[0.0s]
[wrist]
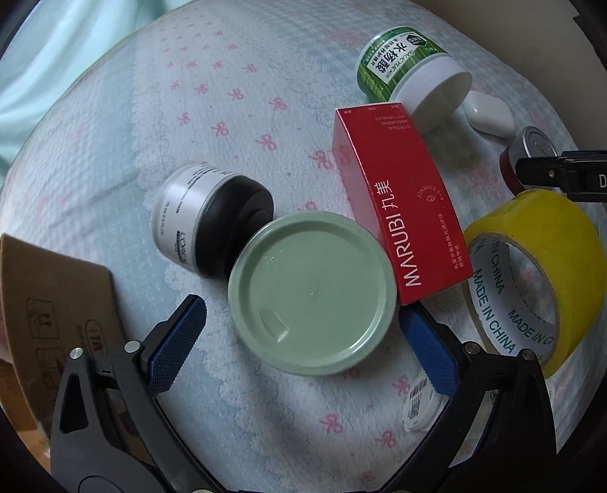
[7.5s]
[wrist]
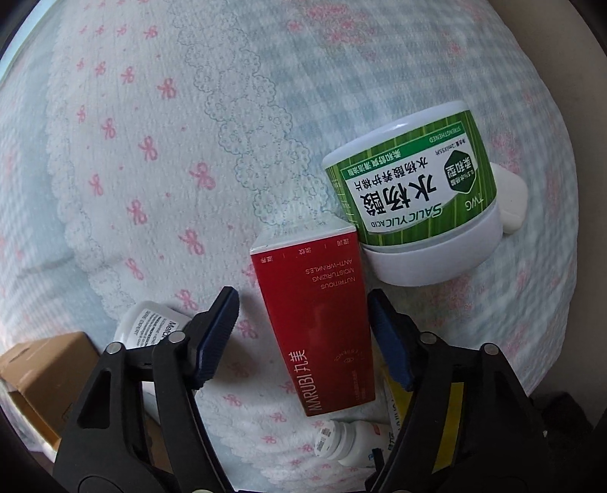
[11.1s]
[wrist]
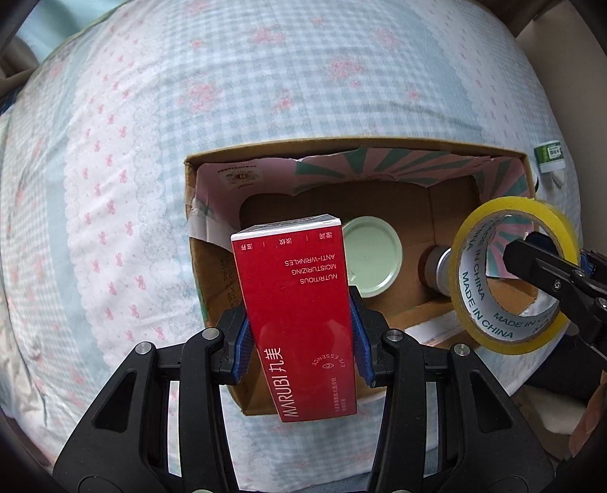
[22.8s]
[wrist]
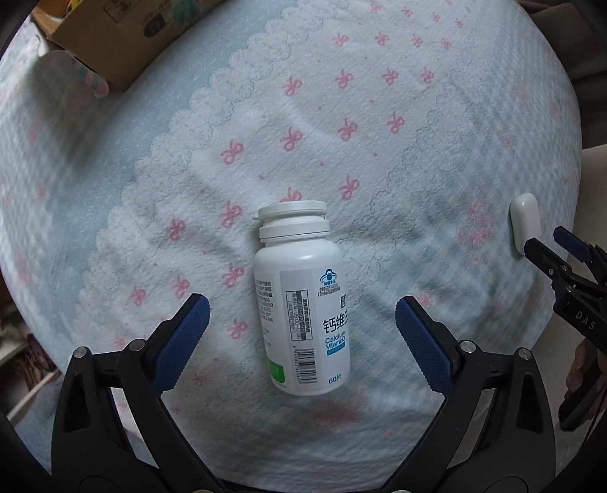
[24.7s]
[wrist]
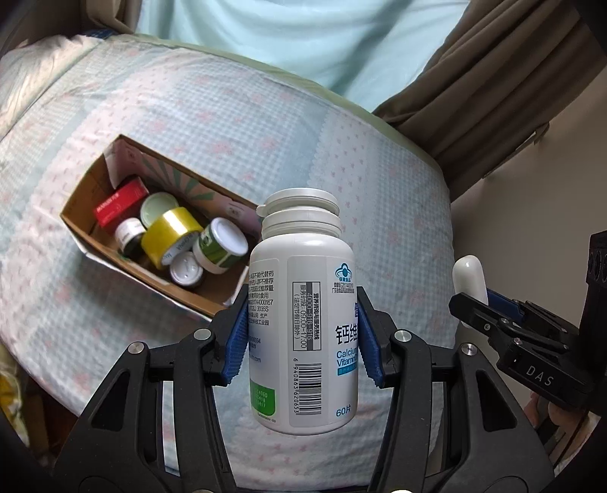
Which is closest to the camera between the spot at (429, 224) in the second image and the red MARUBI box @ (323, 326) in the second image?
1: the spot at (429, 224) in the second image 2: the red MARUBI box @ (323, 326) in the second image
1
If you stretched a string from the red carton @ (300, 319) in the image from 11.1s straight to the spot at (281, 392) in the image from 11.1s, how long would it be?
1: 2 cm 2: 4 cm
2
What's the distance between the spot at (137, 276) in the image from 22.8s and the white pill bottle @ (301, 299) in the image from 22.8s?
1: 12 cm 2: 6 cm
1
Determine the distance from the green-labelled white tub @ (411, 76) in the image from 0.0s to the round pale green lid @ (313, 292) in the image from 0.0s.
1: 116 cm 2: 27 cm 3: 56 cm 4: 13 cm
4
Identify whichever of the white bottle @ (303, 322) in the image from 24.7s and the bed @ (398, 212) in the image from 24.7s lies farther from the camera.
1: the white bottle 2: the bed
2
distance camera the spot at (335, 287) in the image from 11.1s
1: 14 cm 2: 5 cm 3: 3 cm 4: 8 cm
4
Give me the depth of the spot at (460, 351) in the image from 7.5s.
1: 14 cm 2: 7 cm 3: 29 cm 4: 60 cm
2
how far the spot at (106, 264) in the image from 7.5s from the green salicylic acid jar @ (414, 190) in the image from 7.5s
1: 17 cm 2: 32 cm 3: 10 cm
1
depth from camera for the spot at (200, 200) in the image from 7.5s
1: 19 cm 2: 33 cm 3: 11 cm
3
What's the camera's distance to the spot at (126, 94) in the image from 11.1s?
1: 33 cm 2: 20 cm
2
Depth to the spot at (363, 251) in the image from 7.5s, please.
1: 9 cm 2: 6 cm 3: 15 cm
1
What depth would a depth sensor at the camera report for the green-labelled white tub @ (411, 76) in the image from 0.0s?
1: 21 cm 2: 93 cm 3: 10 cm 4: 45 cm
3
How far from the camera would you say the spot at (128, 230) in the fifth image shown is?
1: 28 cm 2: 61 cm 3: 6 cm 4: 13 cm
1
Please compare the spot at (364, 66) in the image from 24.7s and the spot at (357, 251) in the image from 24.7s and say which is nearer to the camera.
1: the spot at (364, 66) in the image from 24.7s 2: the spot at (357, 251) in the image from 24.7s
2
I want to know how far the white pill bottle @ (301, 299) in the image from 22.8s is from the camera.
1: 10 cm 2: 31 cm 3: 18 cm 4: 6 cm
1
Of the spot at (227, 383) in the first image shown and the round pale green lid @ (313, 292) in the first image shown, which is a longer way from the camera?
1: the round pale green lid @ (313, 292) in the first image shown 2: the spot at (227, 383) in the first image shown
2
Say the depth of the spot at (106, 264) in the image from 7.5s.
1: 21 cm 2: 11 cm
2
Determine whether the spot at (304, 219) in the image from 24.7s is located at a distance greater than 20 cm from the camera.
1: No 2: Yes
1
